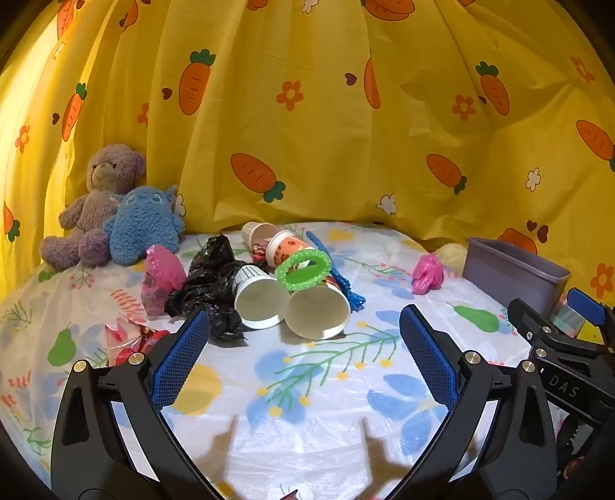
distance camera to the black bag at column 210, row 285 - 9.9 inches
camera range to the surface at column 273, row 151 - 22.0 inches
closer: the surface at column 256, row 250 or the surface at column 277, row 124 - The surface at column 256, row 250
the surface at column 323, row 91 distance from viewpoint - 17.6 inches
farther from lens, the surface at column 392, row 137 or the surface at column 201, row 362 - The surface at column 392, row 137
